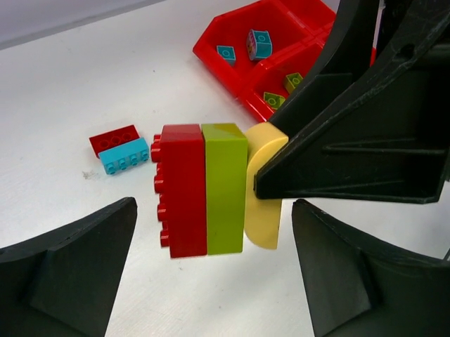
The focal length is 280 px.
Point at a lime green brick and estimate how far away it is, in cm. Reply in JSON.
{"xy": [226, 143], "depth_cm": 12.0}
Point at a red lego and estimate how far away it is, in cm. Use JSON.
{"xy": [177, 149], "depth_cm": 11.8}
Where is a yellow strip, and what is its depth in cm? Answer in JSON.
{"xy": [266, 140], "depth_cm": 12.9}
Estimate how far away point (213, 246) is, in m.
0.141
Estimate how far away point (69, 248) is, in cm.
8.6
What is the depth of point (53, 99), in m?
0.407
